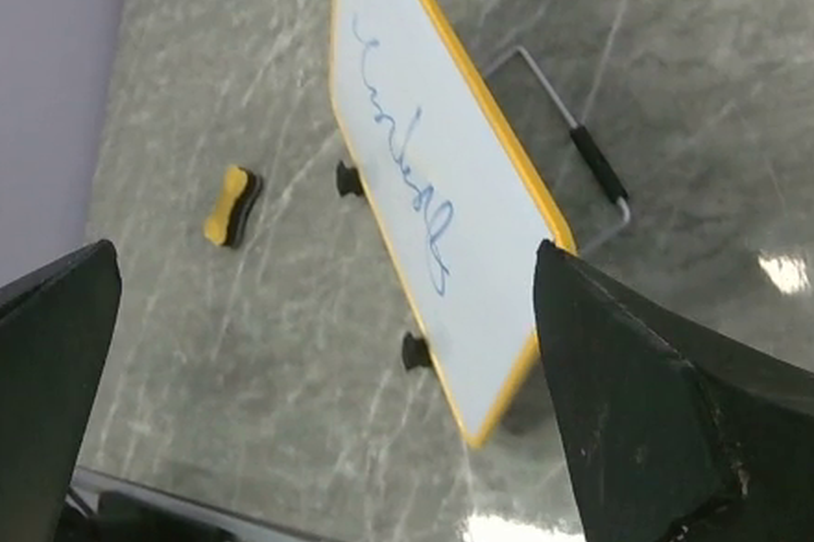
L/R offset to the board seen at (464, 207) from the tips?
6.0 centimetres right.
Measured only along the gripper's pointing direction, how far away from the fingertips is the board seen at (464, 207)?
13.1 centimetres.
